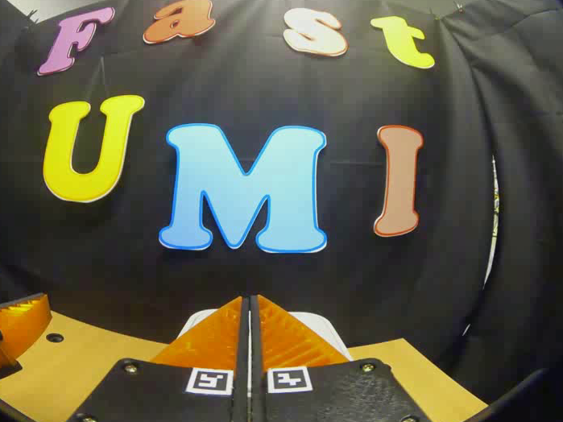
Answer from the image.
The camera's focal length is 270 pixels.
The bin at (325, 331) appears at a camera distance of 318 millimeters.
Point (334, 337) appears at a camera distance of 296 millimeters.
Point (138, 214) appears at a camera distance of 493 millimeters.
Point (290, 118) appears at a camera distance of 529 millimeters.
Point (370, 18) appears at a camera distance of 570 millimeters.
Point (449, 174) appears at a camera distance of 583 millimeters.
The range from the camera to point (116, 75) is 475 millimeters.
A straight line from the bin at (325, 331) to point (334, 337) would be 24 millimeters long.
